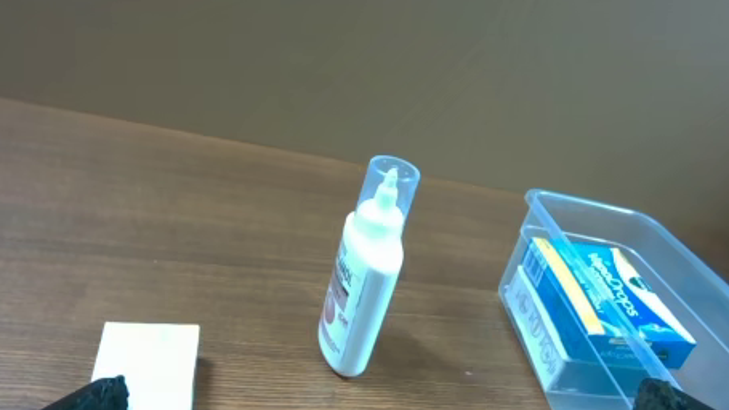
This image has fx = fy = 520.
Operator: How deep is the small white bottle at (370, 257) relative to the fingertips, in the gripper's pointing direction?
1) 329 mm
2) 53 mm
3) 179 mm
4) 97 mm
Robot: 3)
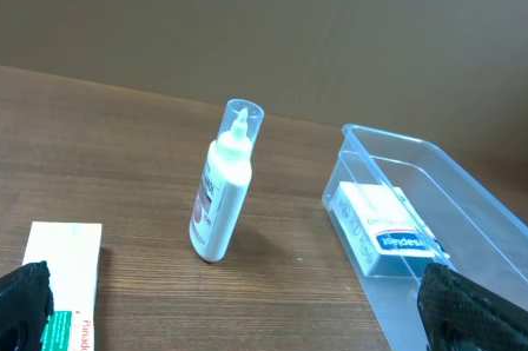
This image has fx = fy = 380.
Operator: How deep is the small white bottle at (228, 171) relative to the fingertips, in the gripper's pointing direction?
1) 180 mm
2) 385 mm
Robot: 1)
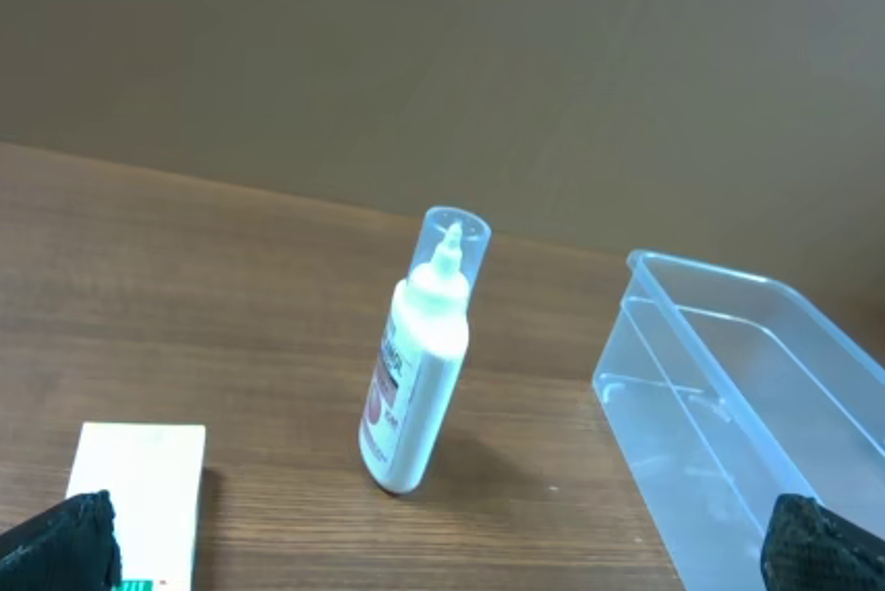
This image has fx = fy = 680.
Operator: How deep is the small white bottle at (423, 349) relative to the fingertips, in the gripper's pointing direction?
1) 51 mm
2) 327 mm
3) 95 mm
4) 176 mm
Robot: 4)
